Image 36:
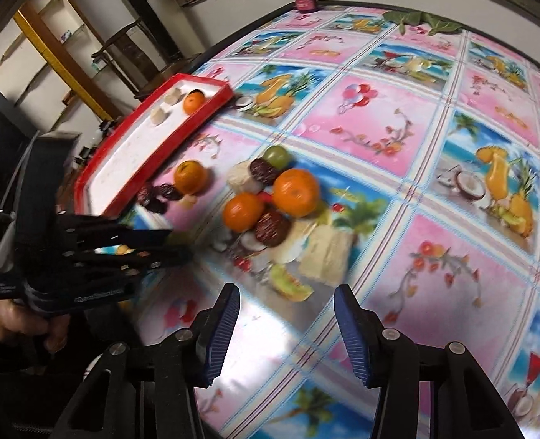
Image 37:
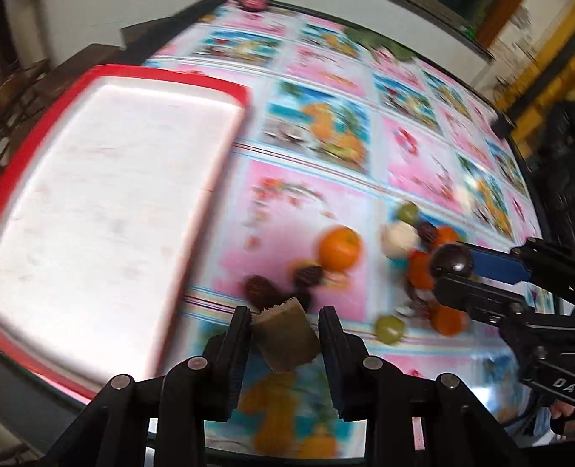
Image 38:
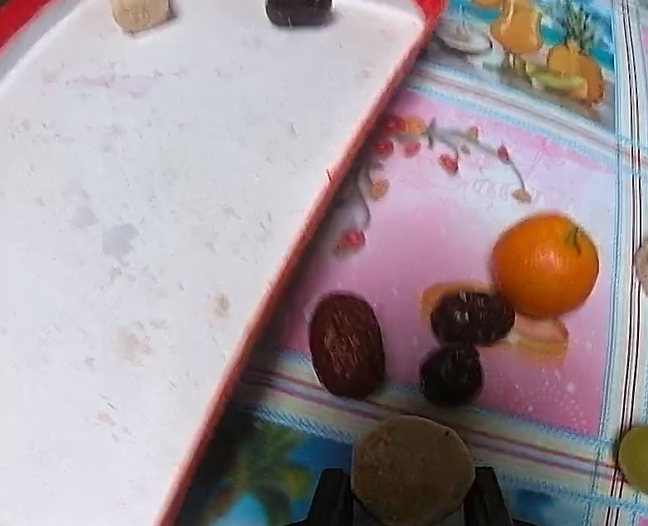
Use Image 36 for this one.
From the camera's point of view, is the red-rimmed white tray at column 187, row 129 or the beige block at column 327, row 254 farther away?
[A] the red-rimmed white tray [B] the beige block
[A]
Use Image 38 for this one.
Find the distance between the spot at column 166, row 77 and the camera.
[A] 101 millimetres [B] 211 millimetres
[B]
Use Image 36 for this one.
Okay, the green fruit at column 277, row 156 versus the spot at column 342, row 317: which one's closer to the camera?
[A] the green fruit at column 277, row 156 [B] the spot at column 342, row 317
[B]
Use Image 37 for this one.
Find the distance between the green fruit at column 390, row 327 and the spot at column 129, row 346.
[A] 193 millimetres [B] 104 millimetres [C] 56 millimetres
[A]
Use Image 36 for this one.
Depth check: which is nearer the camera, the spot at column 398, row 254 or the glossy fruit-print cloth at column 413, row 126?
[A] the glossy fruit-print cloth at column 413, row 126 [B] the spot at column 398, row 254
[B]
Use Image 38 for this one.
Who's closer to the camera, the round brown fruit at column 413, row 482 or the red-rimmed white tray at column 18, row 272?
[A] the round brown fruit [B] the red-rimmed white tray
[A]
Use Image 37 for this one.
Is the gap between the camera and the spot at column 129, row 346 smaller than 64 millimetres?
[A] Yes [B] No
[B]
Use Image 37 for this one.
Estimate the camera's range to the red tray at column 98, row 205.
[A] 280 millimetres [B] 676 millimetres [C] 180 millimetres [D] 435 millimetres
[C]
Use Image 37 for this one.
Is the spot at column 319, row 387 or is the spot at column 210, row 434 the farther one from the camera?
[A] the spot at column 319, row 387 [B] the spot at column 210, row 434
[A]
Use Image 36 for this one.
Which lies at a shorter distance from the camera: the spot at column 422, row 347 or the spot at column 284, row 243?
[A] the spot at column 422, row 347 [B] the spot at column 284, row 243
[A]
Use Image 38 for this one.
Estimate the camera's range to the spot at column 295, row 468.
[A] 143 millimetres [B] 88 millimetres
[A]
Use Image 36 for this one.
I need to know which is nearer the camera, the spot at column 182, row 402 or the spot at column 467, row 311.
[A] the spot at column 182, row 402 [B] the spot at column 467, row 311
[A]
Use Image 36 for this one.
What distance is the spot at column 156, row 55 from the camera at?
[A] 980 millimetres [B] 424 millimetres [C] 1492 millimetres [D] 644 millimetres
[C]
